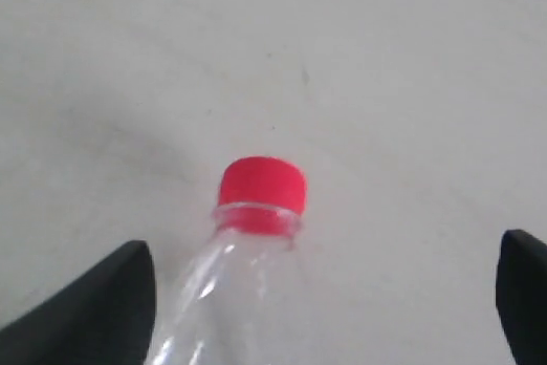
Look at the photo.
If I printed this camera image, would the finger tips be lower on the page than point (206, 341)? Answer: no
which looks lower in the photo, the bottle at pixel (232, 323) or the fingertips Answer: the bottle at pixel (232, 323)
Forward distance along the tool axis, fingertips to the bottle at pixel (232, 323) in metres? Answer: 0.061 meters
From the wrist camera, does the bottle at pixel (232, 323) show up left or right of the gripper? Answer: left
